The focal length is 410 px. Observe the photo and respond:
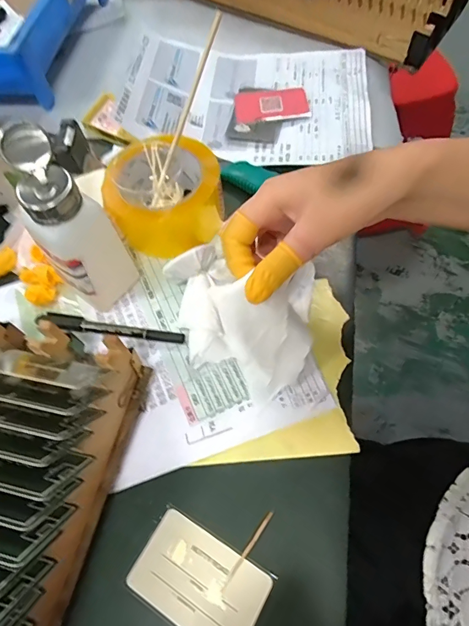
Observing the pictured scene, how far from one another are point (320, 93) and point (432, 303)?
2.784 feet

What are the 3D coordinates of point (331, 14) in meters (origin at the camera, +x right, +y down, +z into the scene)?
(0.126, -0.387, 0.529)

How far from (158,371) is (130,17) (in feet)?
1.876

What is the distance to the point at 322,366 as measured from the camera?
33.5 cm

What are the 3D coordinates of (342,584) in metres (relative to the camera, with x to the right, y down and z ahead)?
(0.071, 0.179, 0.269)

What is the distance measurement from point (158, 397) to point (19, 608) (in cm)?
16.0

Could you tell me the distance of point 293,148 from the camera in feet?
1.504

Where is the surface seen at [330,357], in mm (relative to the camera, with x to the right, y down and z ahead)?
(79, 37, 339)

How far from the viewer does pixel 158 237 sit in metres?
0.391

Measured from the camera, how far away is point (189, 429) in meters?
0.320

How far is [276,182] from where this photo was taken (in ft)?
0.870

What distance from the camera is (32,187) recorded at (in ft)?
0.932

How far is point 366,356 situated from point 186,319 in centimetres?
86.7

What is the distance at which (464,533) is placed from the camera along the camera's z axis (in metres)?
0.348

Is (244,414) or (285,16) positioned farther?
(285,16)

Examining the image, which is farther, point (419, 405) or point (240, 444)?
point (419, 405)

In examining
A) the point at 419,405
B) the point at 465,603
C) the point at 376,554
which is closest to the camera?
the point at 465,603

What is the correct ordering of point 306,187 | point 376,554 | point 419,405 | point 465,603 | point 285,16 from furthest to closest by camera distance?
point 419,405
point 285,16
point 376,554
point 465,603
point 306,187

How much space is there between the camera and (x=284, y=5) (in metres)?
0.553

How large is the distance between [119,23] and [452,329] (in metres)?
1.049

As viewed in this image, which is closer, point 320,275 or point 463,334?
point 320,275

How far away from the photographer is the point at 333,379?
0.331 metres

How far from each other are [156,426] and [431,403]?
92.5 cm
